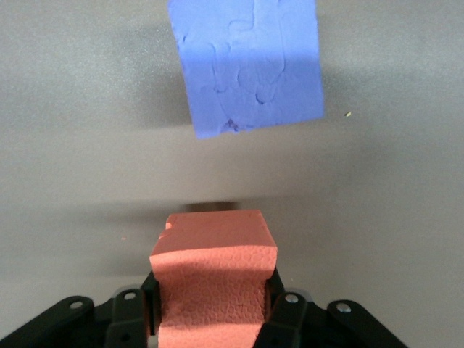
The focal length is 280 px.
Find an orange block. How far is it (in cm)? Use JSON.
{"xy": [213, 259], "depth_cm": 12.7}
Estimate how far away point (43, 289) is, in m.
0.22
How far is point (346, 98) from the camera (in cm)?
18.9
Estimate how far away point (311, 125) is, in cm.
19.3
